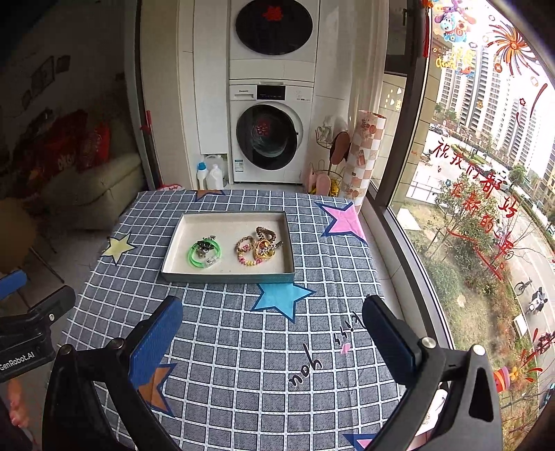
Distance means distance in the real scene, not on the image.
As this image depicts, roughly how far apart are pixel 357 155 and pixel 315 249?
84.1 cm

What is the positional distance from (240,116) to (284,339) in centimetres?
145.4

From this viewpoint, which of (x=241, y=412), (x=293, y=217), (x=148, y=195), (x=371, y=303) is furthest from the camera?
(x=148, y=195)

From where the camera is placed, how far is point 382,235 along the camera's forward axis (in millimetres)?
1294

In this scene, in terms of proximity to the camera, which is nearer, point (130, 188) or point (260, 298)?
point (260, 298)

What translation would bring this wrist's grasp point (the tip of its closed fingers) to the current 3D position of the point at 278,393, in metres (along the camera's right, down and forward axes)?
(0.010, 0.226, 0.157)

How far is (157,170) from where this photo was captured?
1.269 m

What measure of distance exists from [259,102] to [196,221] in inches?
45.13

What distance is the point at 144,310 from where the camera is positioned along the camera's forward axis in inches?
14.95

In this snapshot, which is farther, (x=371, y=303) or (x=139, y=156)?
(x=139, y=156)

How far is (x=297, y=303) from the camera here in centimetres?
41.9

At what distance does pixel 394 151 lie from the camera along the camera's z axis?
107.2 centimetres

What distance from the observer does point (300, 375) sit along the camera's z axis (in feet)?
1.022

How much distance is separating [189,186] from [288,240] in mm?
1178

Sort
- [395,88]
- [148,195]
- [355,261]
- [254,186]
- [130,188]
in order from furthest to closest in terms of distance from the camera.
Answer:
[254,186]
[130,188]
[395,88]
[148,195]
[355,261]

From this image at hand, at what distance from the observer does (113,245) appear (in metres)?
0.504

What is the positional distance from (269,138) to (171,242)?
3.811ft

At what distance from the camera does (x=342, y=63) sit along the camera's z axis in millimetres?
1065

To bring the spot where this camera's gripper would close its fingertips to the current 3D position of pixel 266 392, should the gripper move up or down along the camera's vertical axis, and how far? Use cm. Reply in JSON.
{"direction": "down", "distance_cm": 22.3}

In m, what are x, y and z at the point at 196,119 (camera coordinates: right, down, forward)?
(-0.572, -0.893, 1.379)

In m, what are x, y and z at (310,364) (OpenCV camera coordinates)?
(0.069, 0.227, 0.327)

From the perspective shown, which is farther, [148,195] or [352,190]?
[352,190]

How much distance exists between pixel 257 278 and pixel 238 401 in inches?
9.74

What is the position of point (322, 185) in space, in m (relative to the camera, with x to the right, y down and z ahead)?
(0.371, -0.370, 1.492)

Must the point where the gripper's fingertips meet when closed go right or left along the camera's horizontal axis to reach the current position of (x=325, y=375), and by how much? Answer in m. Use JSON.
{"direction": "right", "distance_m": 0.094}

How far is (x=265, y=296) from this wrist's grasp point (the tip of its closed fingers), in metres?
0.313

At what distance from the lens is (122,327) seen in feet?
1.119
